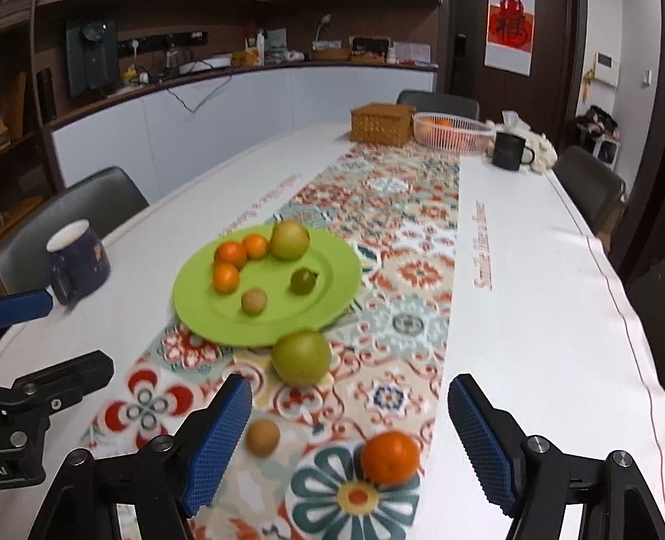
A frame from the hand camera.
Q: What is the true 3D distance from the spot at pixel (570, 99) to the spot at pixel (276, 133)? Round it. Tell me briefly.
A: Straight line: 193 cm.
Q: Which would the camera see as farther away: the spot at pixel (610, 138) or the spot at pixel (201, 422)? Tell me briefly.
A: Probably the spot at pixel (610, 138).
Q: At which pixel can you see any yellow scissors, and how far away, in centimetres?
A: I don't see the yellow scissors anywhere in the frame.
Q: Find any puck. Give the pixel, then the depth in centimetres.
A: I can't find the puck in this picture.
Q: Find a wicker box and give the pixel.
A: (383, 123)
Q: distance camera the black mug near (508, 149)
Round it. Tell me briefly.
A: Roughly 72 cm from the viewpoint.
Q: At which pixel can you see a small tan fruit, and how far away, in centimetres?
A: (263, 435), 21 cm
